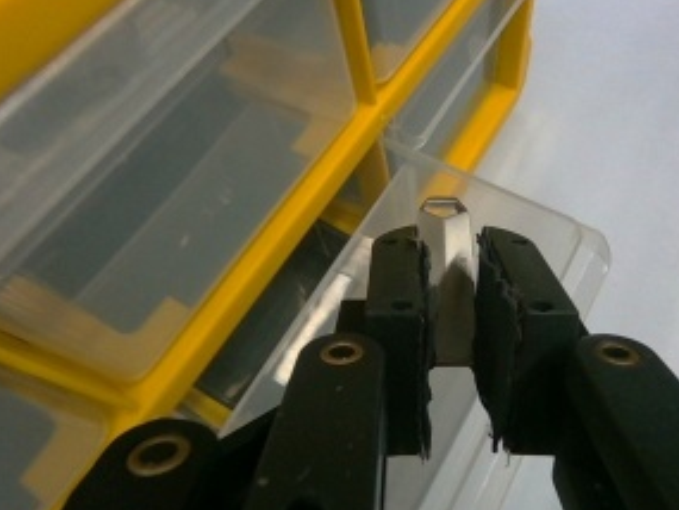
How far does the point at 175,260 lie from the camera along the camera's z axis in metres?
0.140

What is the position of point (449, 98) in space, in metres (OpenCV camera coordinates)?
(0.046, -0.064, 0.210)

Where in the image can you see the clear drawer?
[515,222]

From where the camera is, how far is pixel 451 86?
0.210 m

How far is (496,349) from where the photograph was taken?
0.079 m

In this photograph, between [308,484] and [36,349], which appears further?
[36,349]

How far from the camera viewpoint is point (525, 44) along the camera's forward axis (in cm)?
27.3

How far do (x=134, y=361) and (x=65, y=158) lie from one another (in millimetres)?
62

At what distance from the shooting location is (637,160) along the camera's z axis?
286 mm

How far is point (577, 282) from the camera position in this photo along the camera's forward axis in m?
0.153

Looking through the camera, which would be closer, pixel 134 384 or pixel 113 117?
pixel 113 117

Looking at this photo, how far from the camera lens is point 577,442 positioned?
6.8 centimetres

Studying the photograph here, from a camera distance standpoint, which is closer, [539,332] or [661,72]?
[539,332]

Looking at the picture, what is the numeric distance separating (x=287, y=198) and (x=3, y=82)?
0.296ft

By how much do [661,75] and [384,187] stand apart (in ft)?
0.768

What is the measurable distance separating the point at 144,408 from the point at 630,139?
29.4 centimetres

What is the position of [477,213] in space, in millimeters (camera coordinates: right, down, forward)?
(48, -15, 176)

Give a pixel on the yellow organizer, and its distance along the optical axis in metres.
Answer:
(256,241), 0.164 metres

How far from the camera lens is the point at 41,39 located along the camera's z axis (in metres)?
0.088
